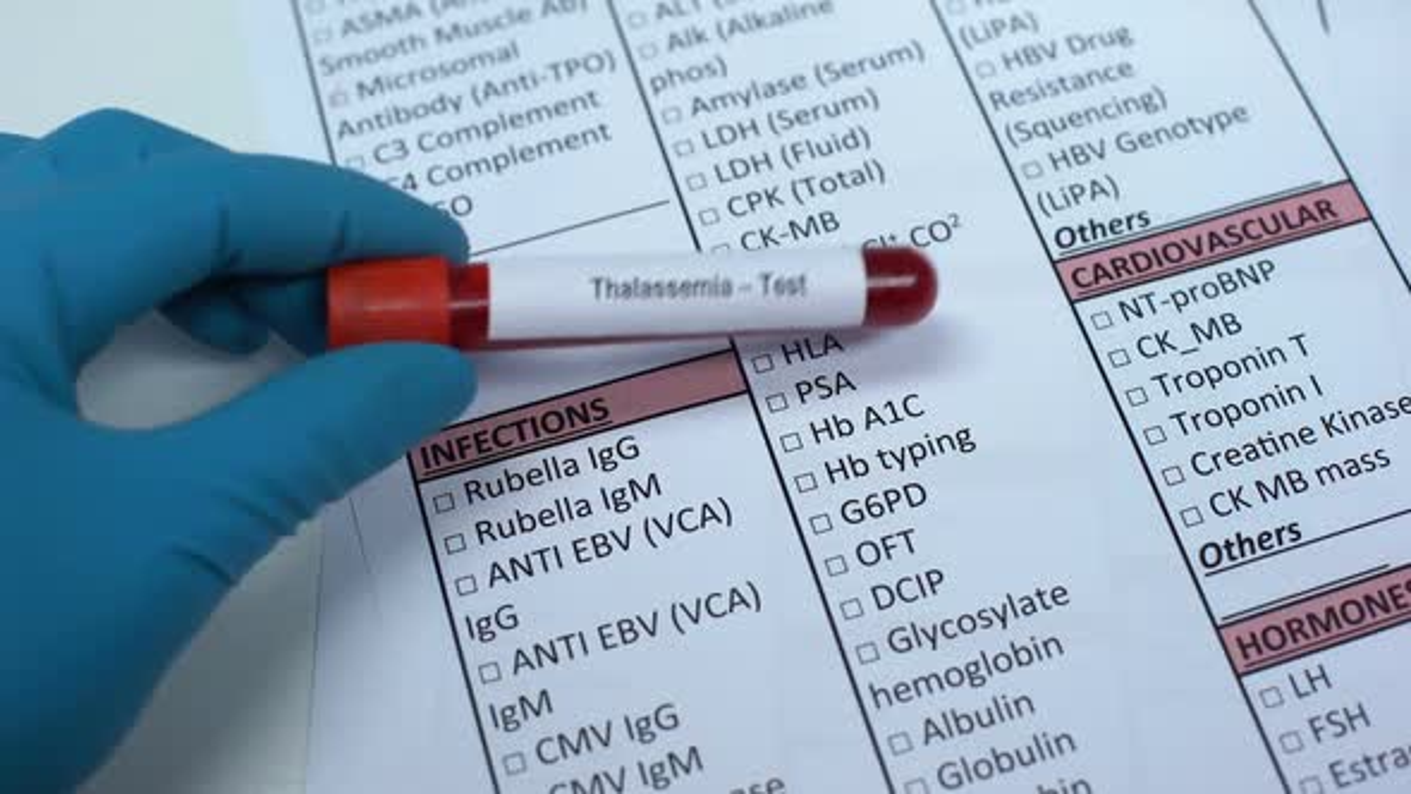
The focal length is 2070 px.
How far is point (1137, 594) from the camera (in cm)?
29.3
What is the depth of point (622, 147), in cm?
32.7
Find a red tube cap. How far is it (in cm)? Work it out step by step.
Position in the image: (391, 302)
Edges: (328, 307), (448, 297)
Size in the image = sqrt((448 - 328)^2 + (307 - 297)^2) = 120 px
Actual size: about 1.7 cm
Distance = focal length * actual size / size in the image = 2070 * 1.7 / 120 = 29.3 cm
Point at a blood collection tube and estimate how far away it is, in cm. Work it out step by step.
Position in the image: (625, 297)
Edges: (328, 307), (936, 288)
Size in the image = sqrt((936 - 328)^2 + (307 - 288)^2) = 608 px
Actual size: about 8.6 cm
Distance = focal length * actual size / size in the image = 2070 * 8.6 / 608 = 29.3 cm
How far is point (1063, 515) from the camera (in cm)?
29.8
